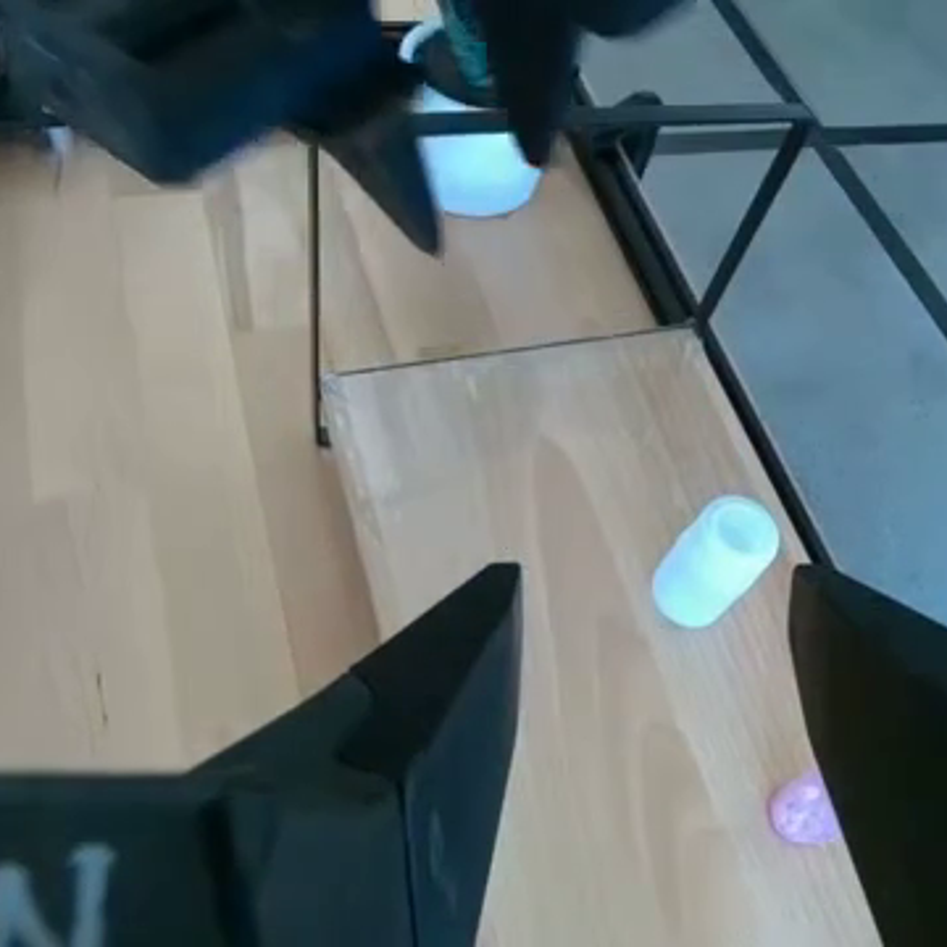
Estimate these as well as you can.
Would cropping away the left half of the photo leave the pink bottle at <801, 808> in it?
yes
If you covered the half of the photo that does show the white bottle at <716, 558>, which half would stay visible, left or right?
left
